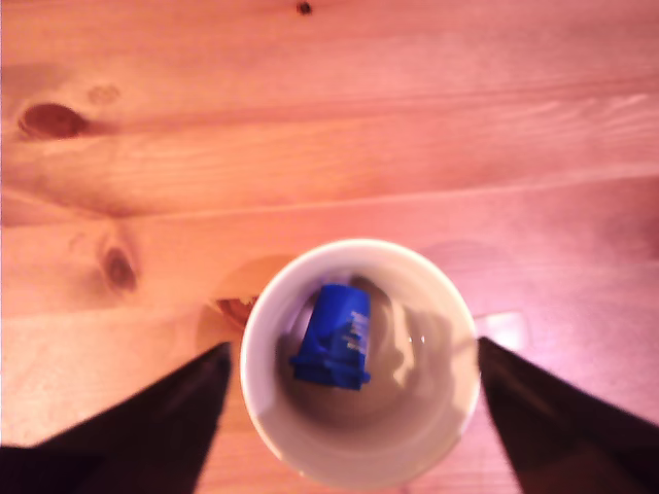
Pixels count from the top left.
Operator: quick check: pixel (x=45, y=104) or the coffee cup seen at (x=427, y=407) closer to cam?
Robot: the coffee cup seen at (x=427, y=407)
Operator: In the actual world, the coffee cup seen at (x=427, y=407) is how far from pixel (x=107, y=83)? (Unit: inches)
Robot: 9.3 inches
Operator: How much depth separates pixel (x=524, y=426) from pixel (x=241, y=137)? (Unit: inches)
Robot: 6.0 inches
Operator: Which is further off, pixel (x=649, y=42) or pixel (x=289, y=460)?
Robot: pixel (x=649, y=42)
